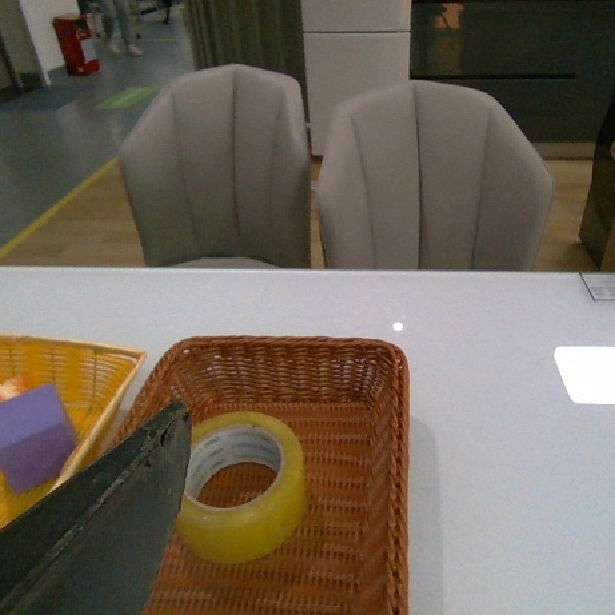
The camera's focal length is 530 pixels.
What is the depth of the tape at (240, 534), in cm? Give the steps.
Actual size ≈ 11.6 cm
Edges: (232, 562), (260, 414)
Size in pixels = √((260 - 232)² + (562 - 414)²) = 151 px
Distance from the camera = focal length · actual size / size in pixels = 530 · 11.6 / 151 = 40.7 cm
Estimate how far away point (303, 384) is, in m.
0.54
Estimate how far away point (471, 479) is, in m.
0.48
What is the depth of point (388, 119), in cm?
100.7
